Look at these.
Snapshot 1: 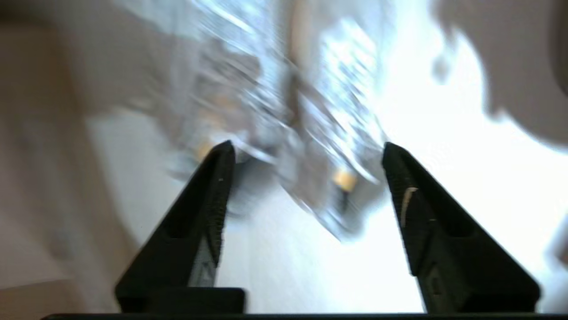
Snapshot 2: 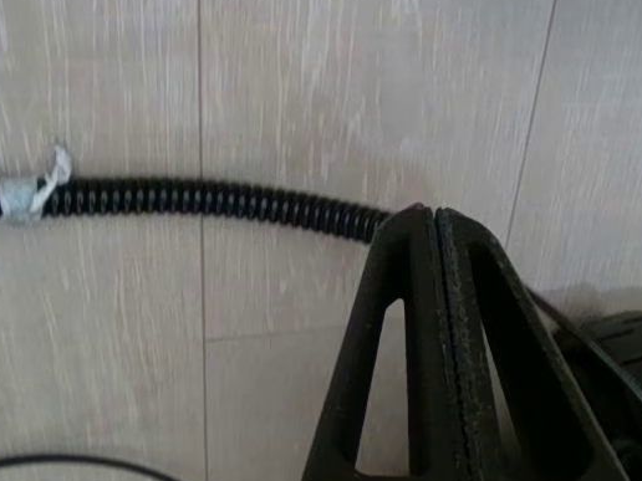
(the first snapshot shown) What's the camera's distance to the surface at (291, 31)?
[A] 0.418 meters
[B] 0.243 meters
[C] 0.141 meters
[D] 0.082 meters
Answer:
B
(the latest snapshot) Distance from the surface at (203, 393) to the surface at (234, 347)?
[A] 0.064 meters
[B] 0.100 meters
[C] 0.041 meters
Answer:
C
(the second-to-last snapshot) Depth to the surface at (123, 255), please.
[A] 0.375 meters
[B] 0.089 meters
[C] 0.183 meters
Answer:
A
